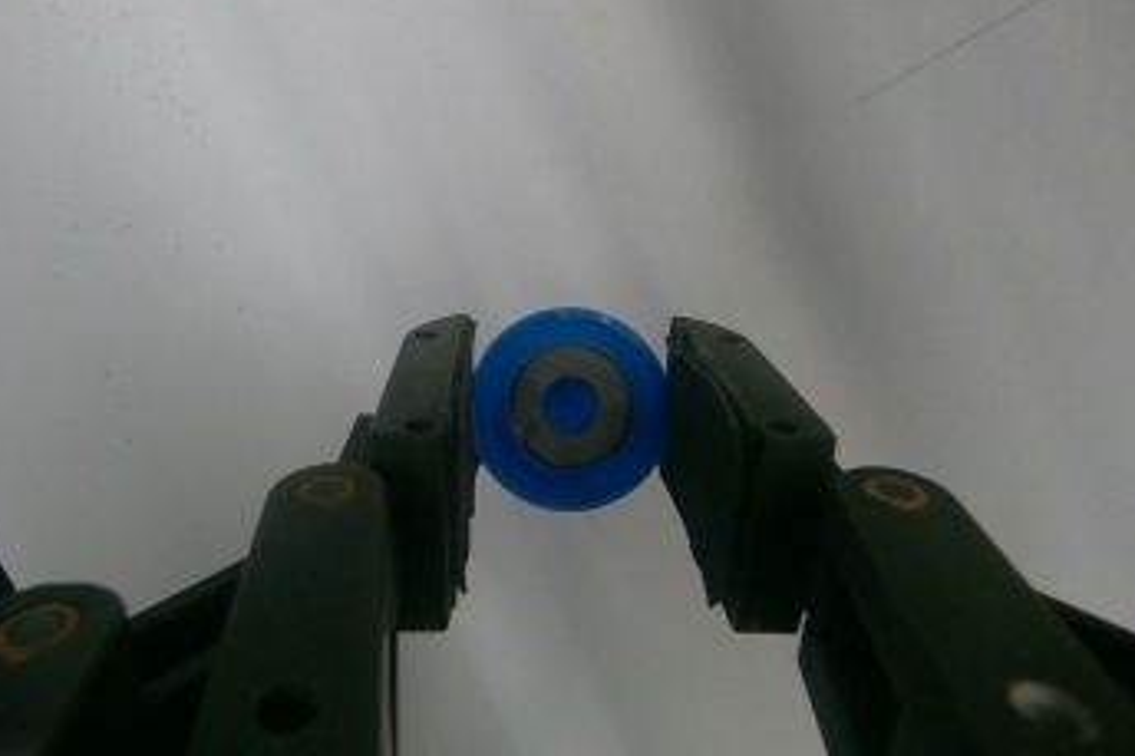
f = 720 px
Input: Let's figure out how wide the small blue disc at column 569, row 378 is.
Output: 24 mm
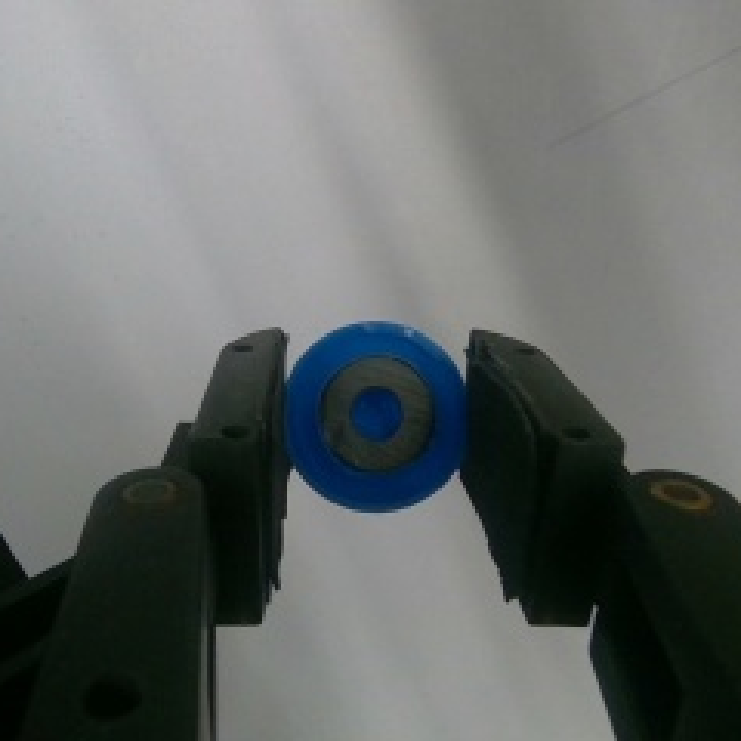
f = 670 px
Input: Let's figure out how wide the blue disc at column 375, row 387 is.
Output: 24 mm
